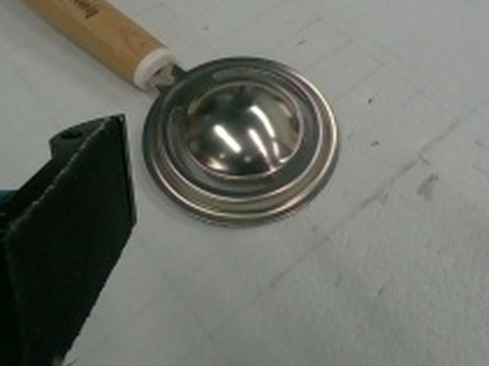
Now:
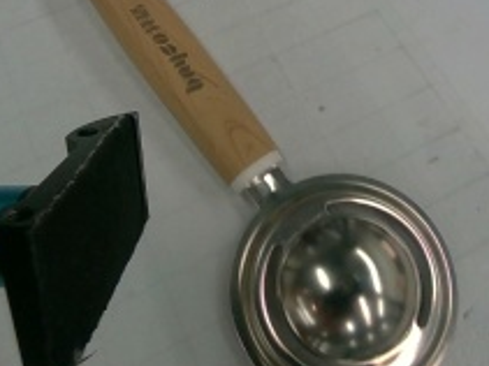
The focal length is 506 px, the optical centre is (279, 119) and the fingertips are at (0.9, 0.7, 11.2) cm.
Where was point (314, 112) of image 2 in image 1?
[200, 31]
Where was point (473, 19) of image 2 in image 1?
out of view
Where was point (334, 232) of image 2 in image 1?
[228, 95]
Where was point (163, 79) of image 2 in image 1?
[65, 14]
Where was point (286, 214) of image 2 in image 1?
[181, 88]
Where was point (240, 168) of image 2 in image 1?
[137, 61]
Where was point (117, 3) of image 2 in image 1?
out of view
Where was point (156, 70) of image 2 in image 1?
[58, 9]
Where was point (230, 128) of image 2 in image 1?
[125, 35]
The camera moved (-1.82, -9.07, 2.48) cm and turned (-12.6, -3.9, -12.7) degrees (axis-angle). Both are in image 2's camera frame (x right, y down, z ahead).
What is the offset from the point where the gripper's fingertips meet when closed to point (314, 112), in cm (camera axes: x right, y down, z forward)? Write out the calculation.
Same point in image 1: (200, 31)
Lens distortion: small
Corrected for the turn = (200, 31) rotated by (12.6, 3.9, 12.7) degrees = (266, -101)
Parallax in y = -101 - 112 = -213 px
Pixels from centre = -101 - 119 = -220 px
Depth = (focal length * move down - pixels from centre * move ahead) / parallax = (506 * (-9.07) - (-220) * 2.48) / (-213) = (-4589.42 - (-545.6)) / (-213) = -4043.82 / (-213) = 19.0 cm
Right of the camera = (x - centre x) * depth / focal length = (314 - 279) * 19.0 / 506 = 1.3 cm
Down from the camera = (y - centre y) * depth / focal length = (112 - 119) * 19.0 / 506 = -0.3 cm
From the fingertips = (right, down, depth) - fingertips = (1.3, -0.3, 19.0) - (0.9, 0.7, 11.2) = (0.4, -1.0, 7.8) cm
Between the fingers? no
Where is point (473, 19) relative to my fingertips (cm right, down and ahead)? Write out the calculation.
Same point in image 1: out of view, so can't triangulate
Depth by eye ≈ 20.8 cm
Right of the camera = (x - centre x) * depth / focal length = (473 - 279) * 20.8 / 506 = 8.0 cm
Down from the camera = (y - centre y) * depth / focal length = (19 - 119) * 20.8 / 506 = -4.1 cm
From the fingertips = (right, down, depth) - fingertips = (8.0, -4.1, 20.8) - (0.9, 0.7, 11.2) = (7.1, -4.8, 9.6) cm
Between the fingers? no
